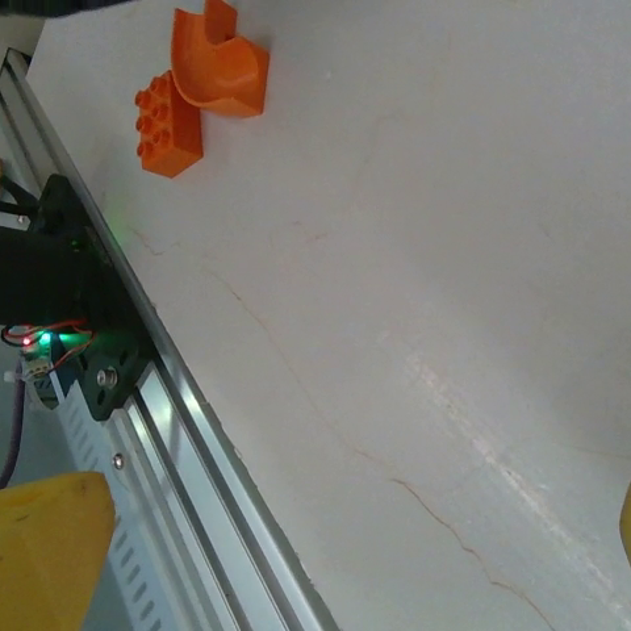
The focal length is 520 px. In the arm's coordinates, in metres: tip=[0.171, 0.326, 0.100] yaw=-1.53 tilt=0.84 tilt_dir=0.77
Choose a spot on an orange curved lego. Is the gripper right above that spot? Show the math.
Orange curved lego: pixel (221, 69)
Where the gripper would land: (532, 449)
Error right in the image ≈ -0.147 m
Error up in the image ≈ 0.178 m
Image right, in the arm's axes = (cos(yaw), sin(yaw)) = (cos(-1.53), sin(-1.53)) = (0.041, -0.999)
Image up, in the arm's axes = (-sin(yaw), cos(yaw)) = (0.999, 0.041)
Move = error right × image right + error up × image up = -0.147 × (0.041, -0.999) + 0.178 × (0.999, 0.041) = (0.172, 0.154) m
Goal = tip + move = (0.171, 0.326) + (0.172, 0.154) = (0.343, 0.480) m
Length of the move = √(0.172² + 0.154²) = 0.231 m
Lined up (within 0.02 m)? 0.231 ≥ 0.02, so no
